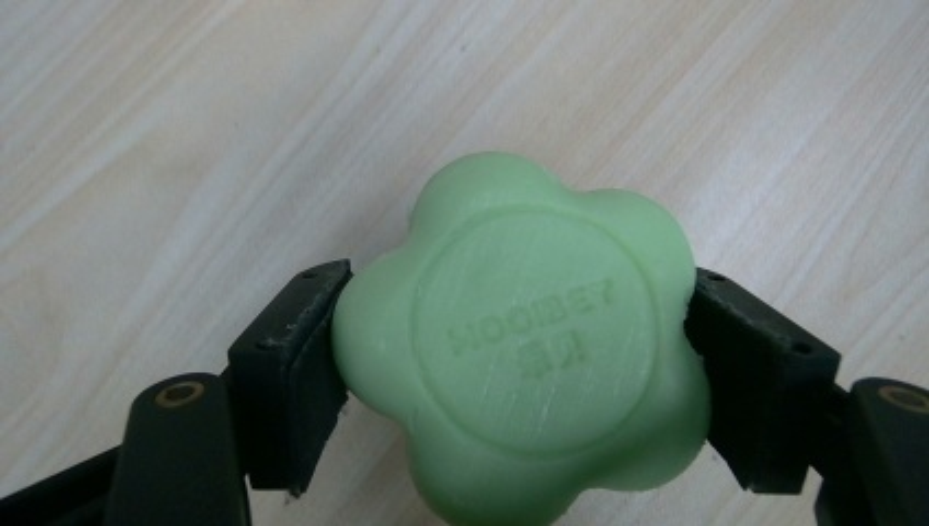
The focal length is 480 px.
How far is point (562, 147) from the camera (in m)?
0.14
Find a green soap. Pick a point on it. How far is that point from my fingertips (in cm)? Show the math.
Where the fingertips would meet: pixel (507, 290), depth ≈ 11.2 cm
Green soap: pixel (511, 342), depth ≈ 7.0 cm
Ahead = object depth - fingertip depth = 7.0 - 11.2 = -4.2 cm
Right of the fingertips ≈ -0.3 cm
Down from the fingertips ≈ 0.5 cm
Total distance = sqrt(ahead^2 + right^2 + down^2) = sqrt((-4.2)^2 + (-0.3)^2 + 0.5^2) = 4.2 cm
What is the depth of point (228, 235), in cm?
13.6
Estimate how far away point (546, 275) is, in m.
0.07
